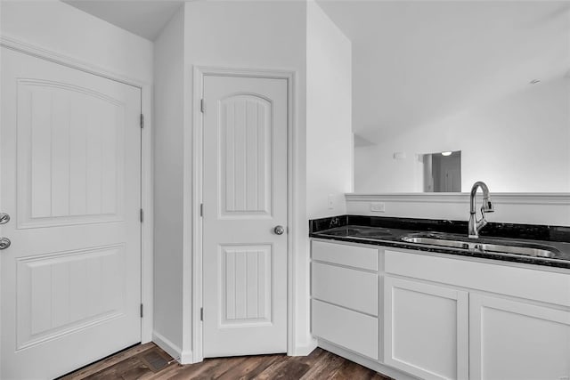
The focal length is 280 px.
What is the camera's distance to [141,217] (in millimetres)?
2166

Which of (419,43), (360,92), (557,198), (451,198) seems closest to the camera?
(557,198)

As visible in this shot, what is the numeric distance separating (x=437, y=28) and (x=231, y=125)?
193cm

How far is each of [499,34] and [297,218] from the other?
2.52 m

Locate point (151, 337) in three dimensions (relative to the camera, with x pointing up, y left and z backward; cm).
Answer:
(-114, 102, -217)

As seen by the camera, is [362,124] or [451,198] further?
[362,124]

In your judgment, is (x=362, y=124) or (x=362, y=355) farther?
(x=362, y=124)

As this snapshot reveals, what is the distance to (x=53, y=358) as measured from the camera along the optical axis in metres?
1.75

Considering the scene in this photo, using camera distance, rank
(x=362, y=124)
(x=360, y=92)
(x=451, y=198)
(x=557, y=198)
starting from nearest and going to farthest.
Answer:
(x=557, y=198) < (x=451, y=198) < (x=360, y=92) < (x=362, y=124)

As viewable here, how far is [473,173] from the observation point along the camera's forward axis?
511cm

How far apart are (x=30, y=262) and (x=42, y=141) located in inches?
28.5

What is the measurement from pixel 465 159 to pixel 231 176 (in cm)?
490

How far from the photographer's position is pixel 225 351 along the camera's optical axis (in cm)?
192

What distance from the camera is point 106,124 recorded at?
6.52 feet

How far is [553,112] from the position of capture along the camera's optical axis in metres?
4.39

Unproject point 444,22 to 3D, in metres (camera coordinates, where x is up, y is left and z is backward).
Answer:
(1.35, -1.29, -2.28)

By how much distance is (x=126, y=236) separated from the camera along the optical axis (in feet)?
6.86

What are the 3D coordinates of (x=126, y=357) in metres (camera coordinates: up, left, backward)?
(-1.17, 1.11, -1.97)

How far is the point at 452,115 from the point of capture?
5.14 metres

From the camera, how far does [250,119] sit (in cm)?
195

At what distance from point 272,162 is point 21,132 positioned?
148cm

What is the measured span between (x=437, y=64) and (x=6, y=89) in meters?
3.65
